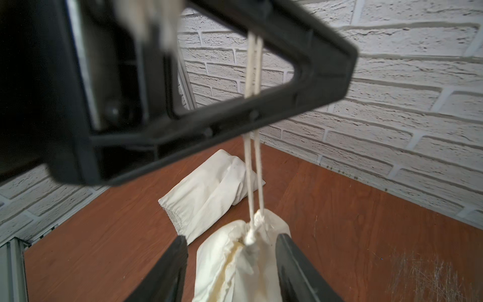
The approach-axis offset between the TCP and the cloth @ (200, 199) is 282 mm.
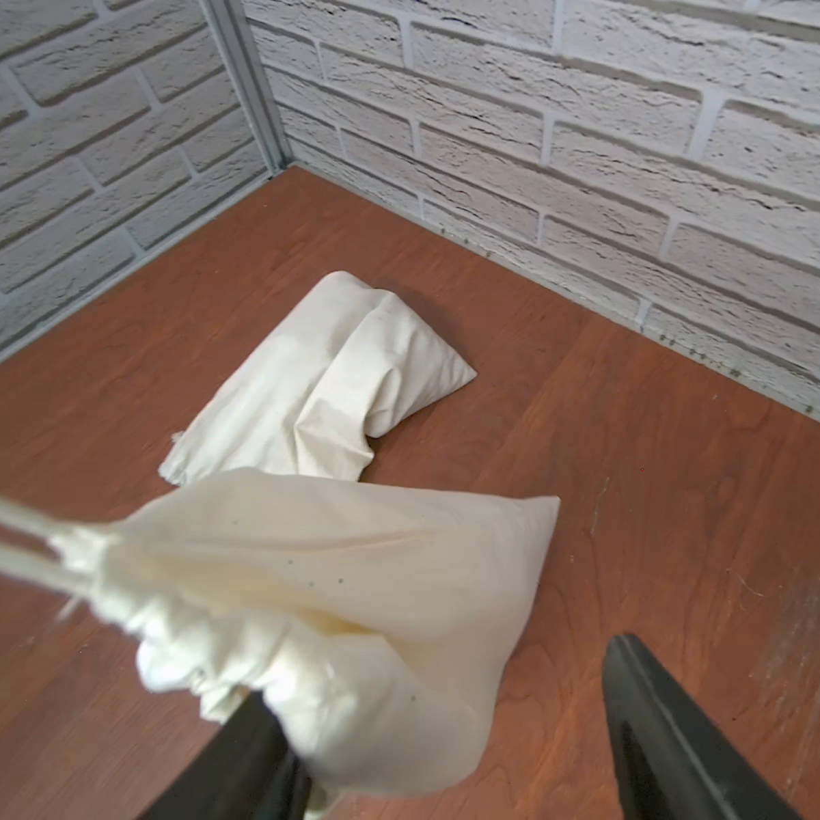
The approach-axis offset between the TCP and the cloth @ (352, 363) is 299 mm.
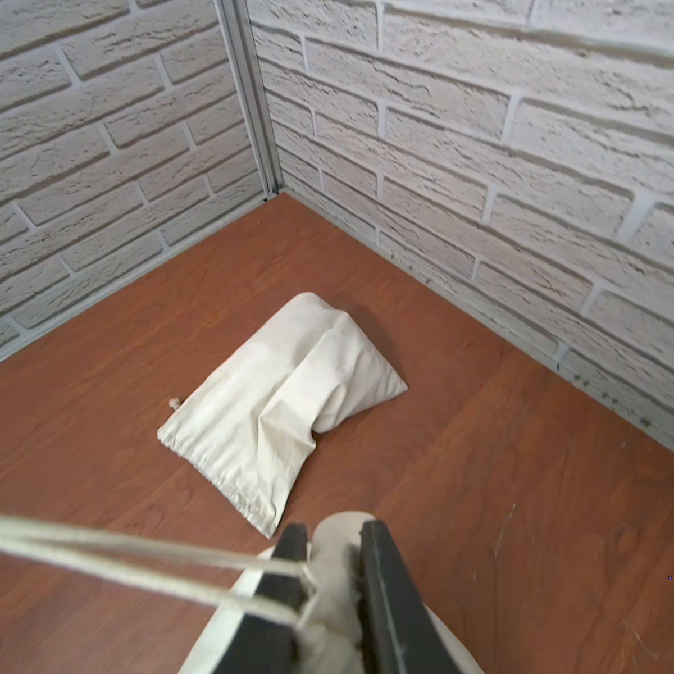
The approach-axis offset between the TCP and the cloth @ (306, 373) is 279 mm.
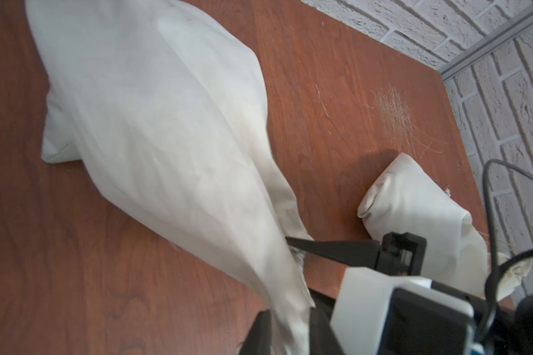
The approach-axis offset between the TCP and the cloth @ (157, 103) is 62 mm.
